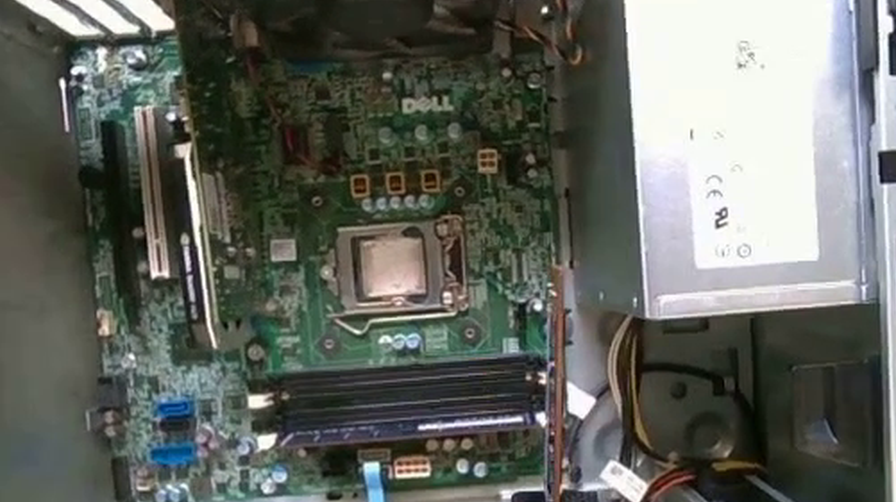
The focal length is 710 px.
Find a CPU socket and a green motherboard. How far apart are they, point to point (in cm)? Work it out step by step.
CPU socket: pixel (396, 268), depth ≈ 37.0 cm
Green motherboard: pixel (403, 170), depth ≈ 37.2 cm
Gap across the image ≈ 5.2 cm
Depth gap = 37.2 − 37.0 = 0.2 cm
Total distance = √(gap across the image² + depth gap²) = √(5.2² + 0.2²) = 5.2 cm
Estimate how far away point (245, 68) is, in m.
0.366
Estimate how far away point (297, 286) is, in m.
0.374
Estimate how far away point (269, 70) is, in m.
0.367
